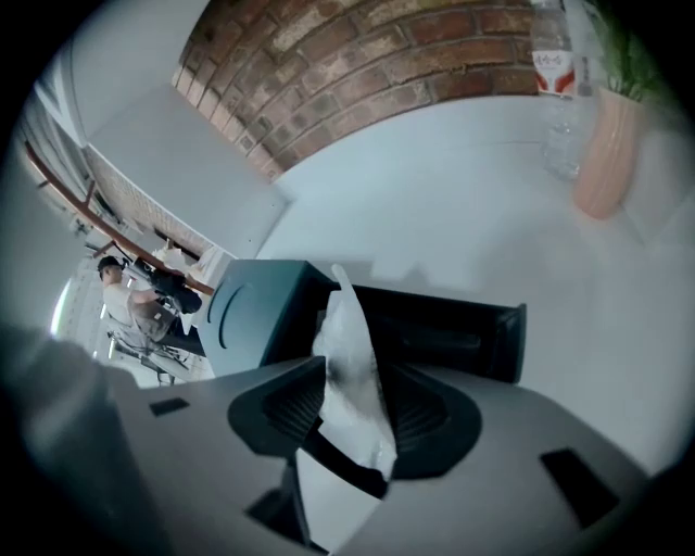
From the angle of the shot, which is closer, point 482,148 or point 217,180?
point 482,148

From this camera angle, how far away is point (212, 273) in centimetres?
71.2

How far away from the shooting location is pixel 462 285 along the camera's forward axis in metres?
0.133

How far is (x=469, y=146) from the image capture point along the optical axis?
18.1 cm

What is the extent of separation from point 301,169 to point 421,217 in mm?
332

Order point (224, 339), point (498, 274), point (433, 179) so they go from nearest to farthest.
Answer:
point (498, 274)
point (224, 339)
point (433, 179)

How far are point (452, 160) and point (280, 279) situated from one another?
0.284 m

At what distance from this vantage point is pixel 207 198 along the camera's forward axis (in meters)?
0.278

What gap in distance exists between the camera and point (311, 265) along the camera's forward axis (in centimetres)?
14.5

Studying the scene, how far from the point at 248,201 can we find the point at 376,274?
39.6 centimetres

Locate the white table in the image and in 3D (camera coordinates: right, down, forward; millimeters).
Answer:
(456, 217), at (116, -68, 160)

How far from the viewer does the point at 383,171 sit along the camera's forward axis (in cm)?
26.0

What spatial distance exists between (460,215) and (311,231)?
0.246m

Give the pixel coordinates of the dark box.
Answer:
(456, 326)

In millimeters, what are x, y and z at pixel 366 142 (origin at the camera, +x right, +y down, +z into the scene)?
(27, -261, 264)

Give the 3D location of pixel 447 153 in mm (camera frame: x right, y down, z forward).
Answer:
(148, -194, 199)

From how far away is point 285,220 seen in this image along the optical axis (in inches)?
15.57

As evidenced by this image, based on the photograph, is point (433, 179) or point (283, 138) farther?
point (283, 138)

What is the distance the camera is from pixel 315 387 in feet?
0.285
